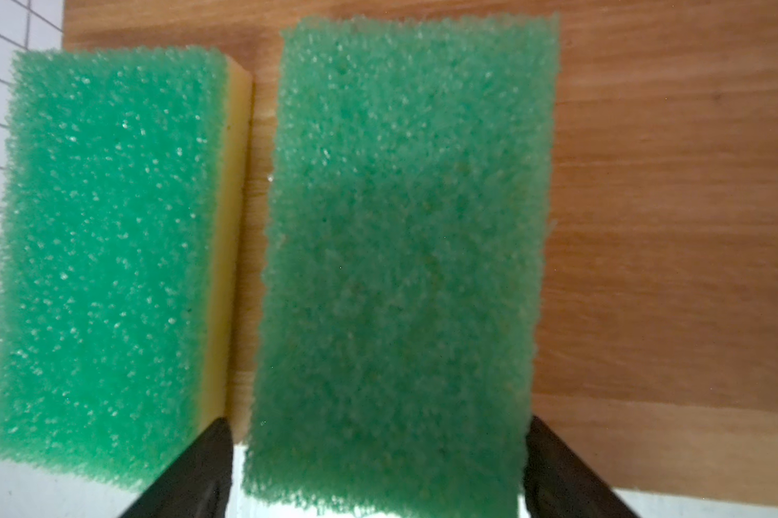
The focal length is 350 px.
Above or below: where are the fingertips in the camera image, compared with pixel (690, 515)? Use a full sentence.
The fingertips appear above pixel (690, 515) in the camera image.
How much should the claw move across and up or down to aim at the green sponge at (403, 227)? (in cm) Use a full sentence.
Pointing the fingers straight at the green sponge at (403, 227) calls for a shift of 0.7 centimetres right and 5.2 centimetres up.
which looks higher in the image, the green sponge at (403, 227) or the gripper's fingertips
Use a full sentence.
In the image, the green sponge at (403, 227) appears higher than the gripper's fingertips.
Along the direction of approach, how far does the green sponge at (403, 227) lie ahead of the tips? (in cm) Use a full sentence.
The green sponge at (403, 227) lies ahead of the gripper tips, along the gripper axis, by 1.2 centimetres.
